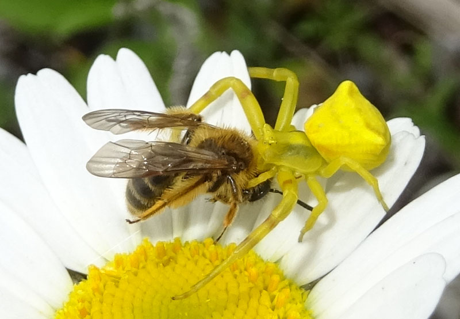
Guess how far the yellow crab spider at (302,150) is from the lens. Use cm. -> 6.6
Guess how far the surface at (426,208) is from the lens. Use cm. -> 6.0
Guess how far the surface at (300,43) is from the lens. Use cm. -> 8.9
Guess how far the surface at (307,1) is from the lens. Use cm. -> 9.0
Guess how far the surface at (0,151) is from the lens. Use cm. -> 6.9
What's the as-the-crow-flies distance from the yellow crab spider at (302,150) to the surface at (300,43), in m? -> 0.025
